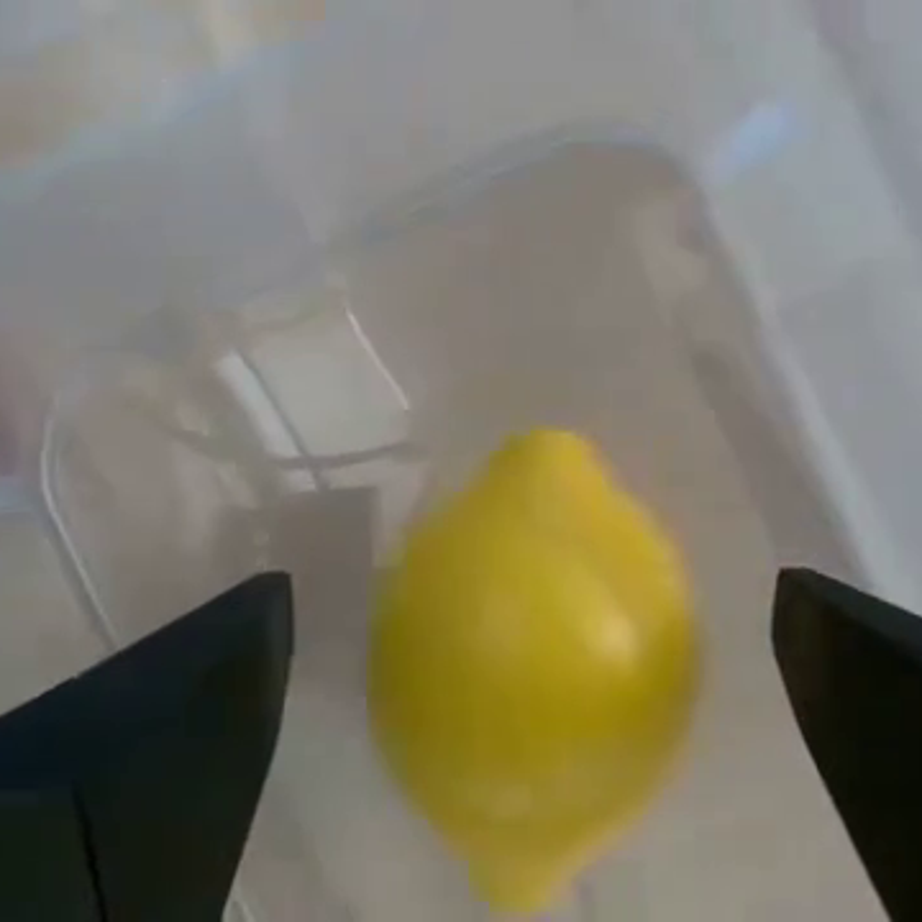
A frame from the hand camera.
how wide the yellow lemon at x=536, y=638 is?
2.0 inches
